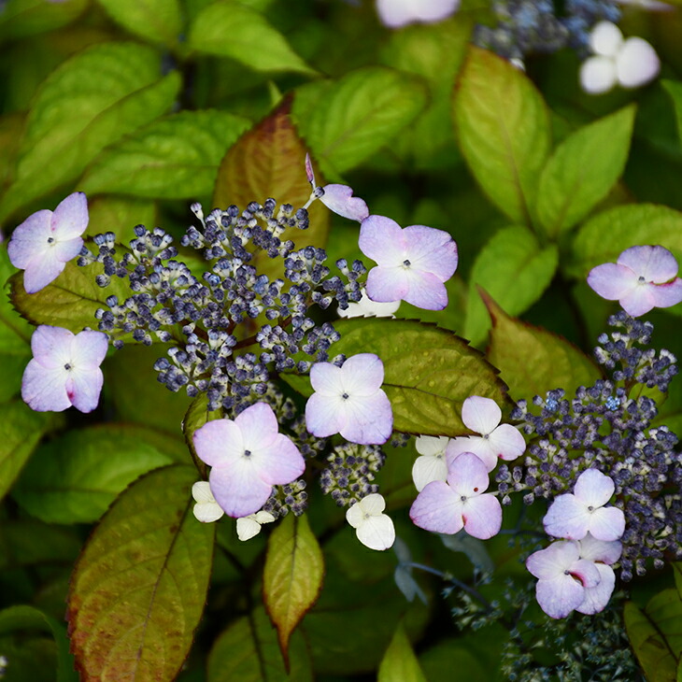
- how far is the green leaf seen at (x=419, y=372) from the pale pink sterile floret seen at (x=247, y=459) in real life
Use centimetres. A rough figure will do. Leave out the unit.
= 5
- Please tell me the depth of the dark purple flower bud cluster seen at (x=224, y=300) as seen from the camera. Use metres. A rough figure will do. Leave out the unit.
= 0.27
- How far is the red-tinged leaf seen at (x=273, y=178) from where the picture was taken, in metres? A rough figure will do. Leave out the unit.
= 0.31
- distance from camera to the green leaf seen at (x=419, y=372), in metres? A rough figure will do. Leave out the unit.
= 0.27
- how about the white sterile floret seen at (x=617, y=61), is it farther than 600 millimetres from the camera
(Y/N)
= N
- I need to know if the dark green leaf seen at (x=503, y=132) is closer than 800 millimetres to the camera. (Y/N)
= Y
